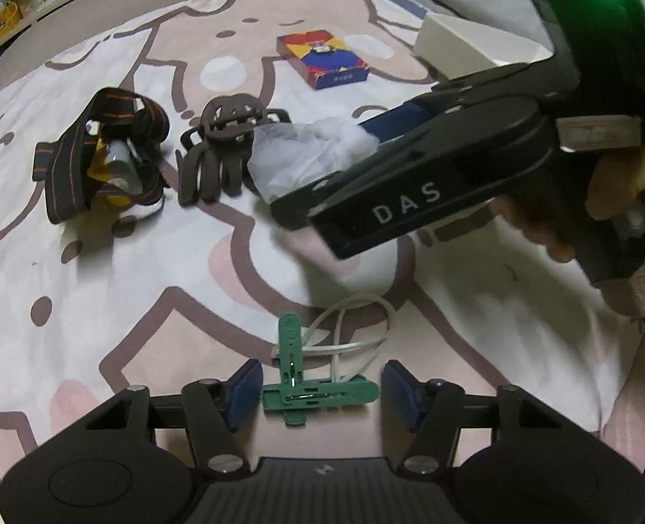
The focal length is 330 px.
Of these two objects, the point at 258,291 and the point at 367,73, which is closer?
the point at 258,291

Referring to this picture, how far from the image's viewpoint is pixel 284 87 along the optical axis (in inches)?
10.56

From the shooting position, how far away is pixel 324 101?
0.869 feet

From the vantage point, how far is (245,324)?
16.5cm

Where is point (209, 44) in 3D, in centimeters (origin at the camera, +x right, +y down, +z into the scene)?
(-12.4, -24.6, 29.7)

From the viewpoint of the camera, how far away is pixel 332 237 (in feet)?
0.356

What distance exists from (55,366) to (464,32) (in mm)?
494

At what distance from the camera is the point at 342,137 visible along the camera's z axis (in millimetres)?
189

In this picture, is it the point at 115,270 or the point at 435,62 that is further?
the point at 435,62

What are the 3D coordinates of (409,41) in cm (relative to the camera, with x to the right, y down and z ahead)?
(10.4, -27.4, 33.2)

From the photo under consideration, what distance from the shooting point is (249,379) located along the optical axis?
0.398 feet

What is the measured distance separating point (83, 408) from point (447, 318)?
213mm

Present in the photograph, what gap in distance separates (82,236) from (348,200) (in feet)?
0.624

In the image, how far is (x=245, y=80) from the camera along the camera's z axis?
26.8 cm

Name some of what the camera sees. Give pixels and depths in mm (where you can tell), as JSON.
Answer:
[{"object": "bed", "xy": [102, 275], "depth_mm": 172}, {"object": "colourful small box", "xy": [324, 59], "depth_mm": 273}, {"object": "white box", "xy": [470, 46], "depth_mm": 235}, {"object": "white gauze bow", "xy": [305, 156], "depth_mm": 171}, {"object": "headlamp", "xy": [102, 156], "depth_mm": 165}, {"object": "looped white cable", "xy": [359, 339]}]

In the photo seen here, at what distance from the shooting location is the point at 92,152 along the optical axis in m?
0.164

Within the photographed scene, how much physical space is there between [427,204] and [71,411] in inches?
7.80
